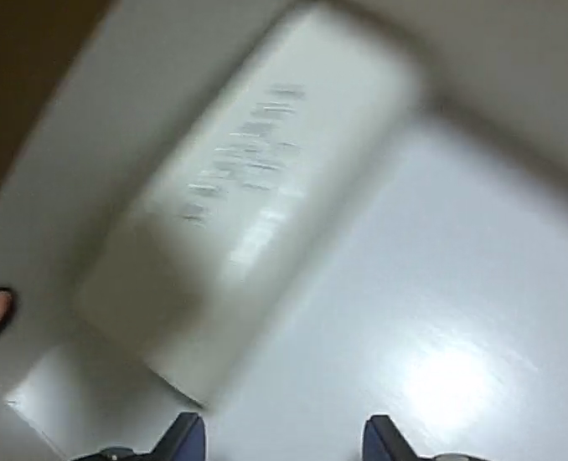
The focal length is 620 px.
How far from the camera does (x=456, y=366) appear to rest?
6.92 inches

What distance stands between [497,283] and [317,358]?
59 mm

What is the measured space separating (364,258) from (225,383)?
0.058 m

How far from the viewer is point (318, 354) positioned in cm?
18.6

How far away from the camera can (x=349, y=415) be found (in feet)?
0.586

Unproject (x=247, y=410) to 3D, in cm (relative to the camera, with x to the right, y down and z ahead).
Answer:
(-1.1, 5.5, 18.6)

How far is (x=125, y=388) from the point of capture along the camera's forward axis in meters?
0.199

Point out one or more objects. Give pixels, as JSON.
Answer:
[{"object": "white packet", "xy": [250, 186]}]

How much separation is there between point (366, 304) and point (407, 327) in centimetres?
1.4

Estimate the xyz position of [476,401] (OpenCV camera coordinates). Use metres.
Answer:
(0.056, 0.049, 0.171)

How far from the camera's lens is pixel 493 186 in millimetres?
192

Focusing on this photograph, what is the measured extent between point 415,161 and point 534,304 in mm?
60

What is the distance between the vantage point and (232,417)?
18.6 cm

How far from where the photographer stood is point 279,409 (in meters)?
0.183

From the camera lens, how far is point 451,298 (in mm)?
183
